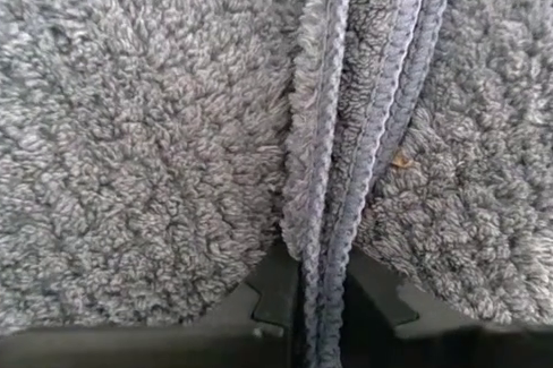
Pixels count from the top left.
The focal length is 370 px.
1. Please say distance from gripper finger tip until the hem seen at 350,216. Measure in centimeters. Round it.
Close to 3 cm.
